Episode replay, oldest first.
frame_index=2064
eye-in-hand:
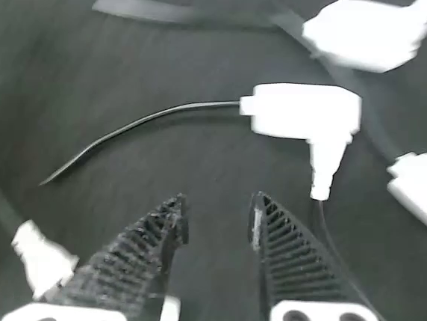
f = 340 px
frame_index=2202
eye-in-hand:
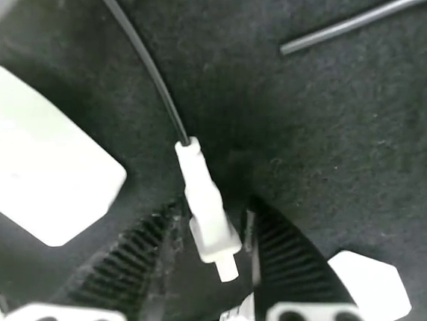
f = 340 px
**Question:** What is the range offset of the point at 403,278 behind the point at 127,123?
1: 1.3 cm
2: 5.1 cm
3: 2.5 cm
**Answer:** 2

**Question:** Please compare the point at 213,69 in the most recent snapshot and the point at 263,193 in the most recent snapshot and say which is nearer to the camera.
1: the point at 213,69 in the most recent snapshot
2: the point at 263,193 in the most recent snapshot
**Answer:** 1

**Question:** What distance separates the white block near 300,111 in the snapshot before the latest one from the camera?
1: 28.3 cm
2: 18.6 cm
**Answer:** 2

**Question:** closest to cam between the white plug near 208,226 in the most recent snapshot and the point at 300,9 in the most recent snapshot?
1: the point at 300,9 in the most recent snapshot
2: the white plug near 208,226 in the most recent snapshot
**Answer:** 1

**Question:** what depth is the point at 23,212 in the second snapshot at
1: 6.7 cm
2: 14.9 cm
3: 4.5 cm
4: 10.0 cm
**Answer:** 4

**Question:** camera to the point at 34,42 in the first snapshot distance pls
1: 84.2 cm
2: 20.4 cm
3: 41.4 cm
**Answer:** 2

